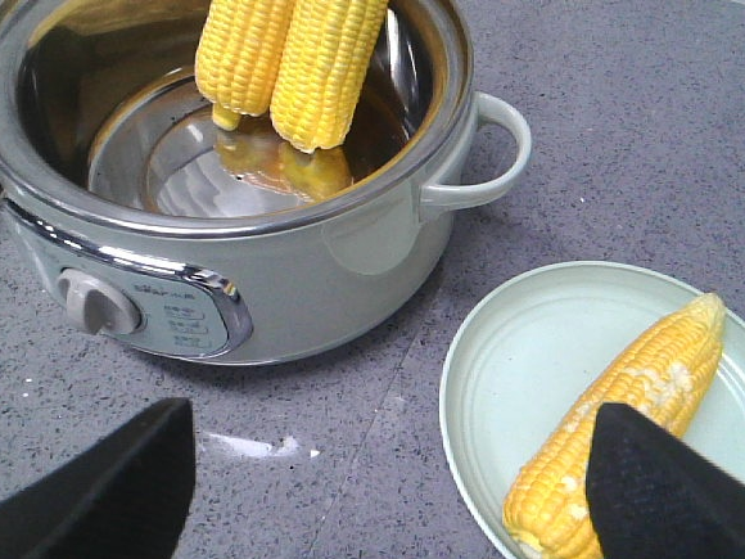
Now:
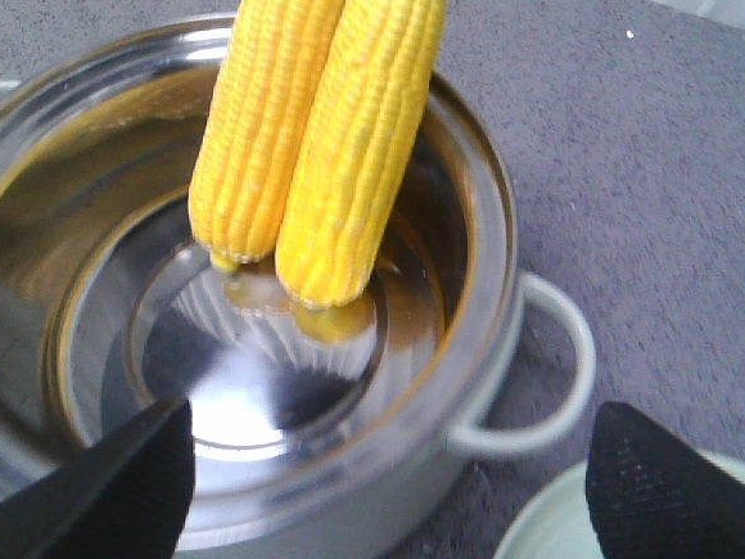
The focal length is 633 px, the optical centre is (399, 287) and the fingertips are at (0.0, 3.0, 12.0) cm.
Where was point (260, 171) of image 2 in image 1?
[259, 29]
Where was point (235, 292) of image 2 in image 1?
[233, 151]
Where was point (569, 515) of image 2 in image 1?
[517, 313]
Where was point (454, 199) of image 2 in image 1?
[421, 51]
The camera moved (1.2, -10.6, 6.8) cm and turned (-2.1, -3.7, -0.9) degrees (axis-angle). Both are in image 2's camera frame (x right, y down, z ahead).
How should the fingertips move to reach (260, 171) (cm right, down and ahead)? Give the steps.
Match in image 1: (259, 29)
Lens distortion: small
Without the rotation = (259, 29) rotated by (2.1, 3.7, 0.9) degrees = (304, 3)
Shift in y = 3 − 171 = -168 px
Pixels from centre = 3 − 287 = -284 px
Depth = (focal length × move down − pixels from centre × move ahead) ÷ shift = (633 × (-10.6) − (-284) × 6.8) ÷ (-168) = (-6709.8 − (-1931.2)) ÷ (-168) = -4778.6 ÷ (-168) = 28.4 cm
Right of the camera = (x − centre x) × depth ÷ focal length = (260 − 399) × 28.4 ÷ 633 = -6.2 cm
Down from the camera = (y − centre y) × depth ÷ focal length = (171 − 287) × 28.4 ÷ 633 = -5.2 cm
Offset = (right, down, depth) − fingertips = (-6.2, -5.2, 28.4) − (0.0, 3.0, 12.0) = (-6.2, -8.2, 16.4) cm
Would the fingertips close on that exact spot? no
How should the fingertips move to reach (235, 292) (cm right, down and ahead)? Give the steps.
Match in image 1: (233, 151)
Lens distortion: small
Without the rotation = (233, 151) rotated by (2.1, 3.7, 0.9) degrees = (277, 126)
Shift in y = 126 − 292 = -166 px
Pixels from centre = 126 − 287 = -161 px
Depth = (focal length × move down − pixels from centre × move ahead) ÷ shift = (633 × (-10.6) − (-161) × 6.8) ÷ (-166) = (-6709.8 − (-1094.8)) ÷ (-166) = -5615 ÷ (-166) = 33.8 cm
Right of the camera = (x − centre x) × depth ÷ focal length = (235 − 399) × 33.8 ÷ 633 = -8.8 cm
Down from the camera = (y − centre y) × depth ÷ focal length = (292 − 287) × 33.8 ÷ 633 = 0.3 cm
Offset = (right, down, depth) − fingertips = (-8.8, 0.3, 33.8) − (0.0, 3.0, 12.0) = (-8.8, -2.7, 21.8) cm
Would the fingertips close on that exact spot? no
